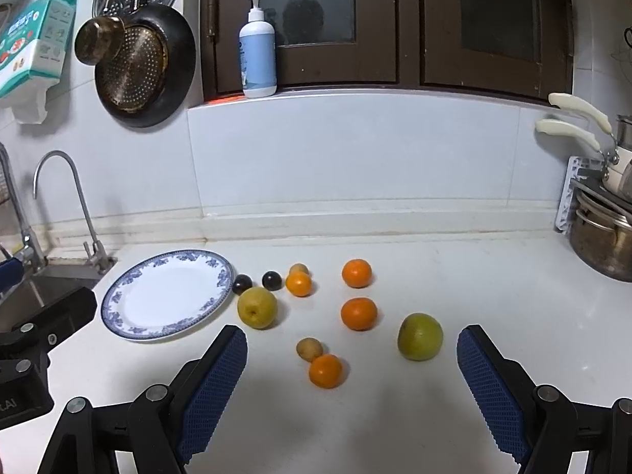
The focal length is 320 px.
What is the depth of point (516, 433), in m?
0.064
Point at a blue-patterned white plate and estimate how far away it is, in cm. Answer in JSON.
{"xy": [169, 293], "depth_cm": 40.6}
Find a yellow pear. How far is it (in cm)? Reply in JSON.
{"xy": [257, 308], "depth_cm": 34.0}
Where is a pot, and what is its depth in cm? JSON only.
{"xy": [608, 242], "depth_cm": 40.6}
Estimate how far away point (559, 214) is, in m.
0.545
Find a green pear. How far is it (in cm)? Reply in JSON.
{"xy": [420, 336], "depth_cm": 29.5}
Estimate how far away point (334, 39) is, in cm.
48.4
